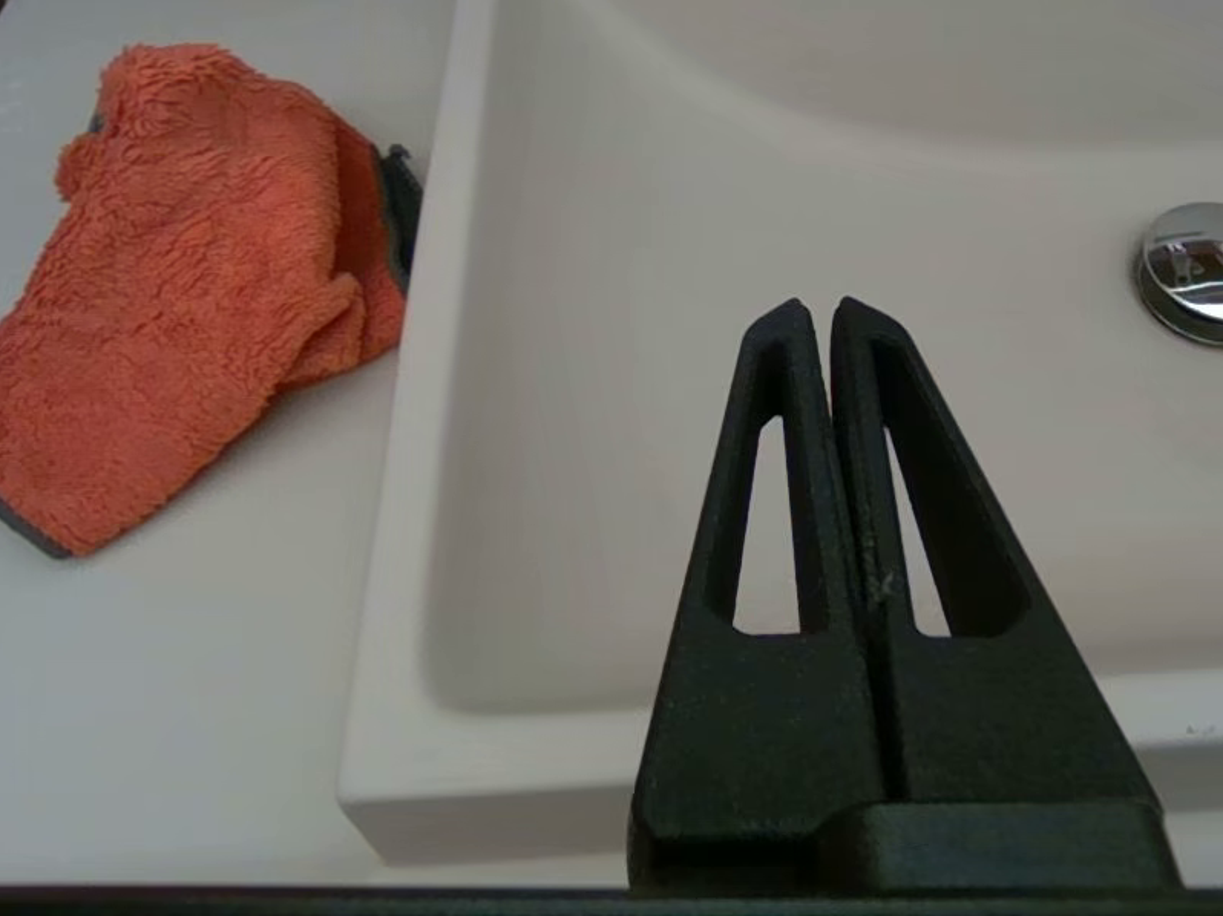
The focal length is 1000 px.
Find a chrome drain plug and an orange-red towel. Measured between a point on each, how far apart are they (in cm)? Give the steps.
Chrome drain plug: pixel (1219, 270), depth: about 41.8 cm
Orange-red towel: pixel (183, 287), depth: about 29.5 cm
Difference in the image plane: about 36.7 cm
Depth difference = 41.8 - 29.5 = 12.3 cm
Total distance = sqrt(difference in the image plane^2 + depth difference^2) = sqrt(36.7^2 + 12.3^2) = 38.7 cm
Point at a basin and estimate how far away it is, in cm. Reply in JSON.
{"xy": [826, 149], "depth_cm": 46.2}
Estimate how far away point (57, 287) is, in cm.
29.2
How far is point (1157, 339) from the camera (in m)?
0.410
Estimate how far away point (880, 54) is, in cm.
44.6
